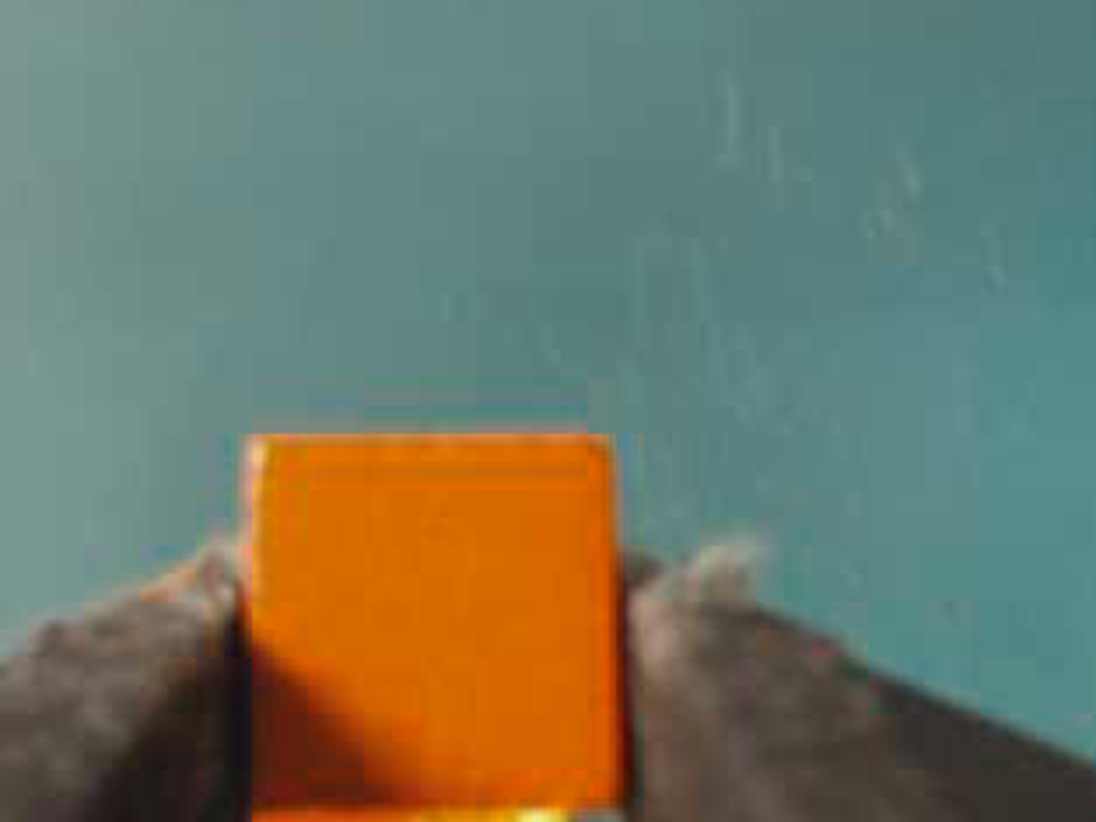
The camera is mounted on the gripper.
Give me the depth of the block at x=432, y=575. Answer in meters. Along the camera's viewing axis, the block at x=432, y=575 is 0.14 meters out.
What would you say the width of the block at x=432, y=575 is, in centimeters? Edge to edge, the block at x=432, y=575 spans 2 centimeters.
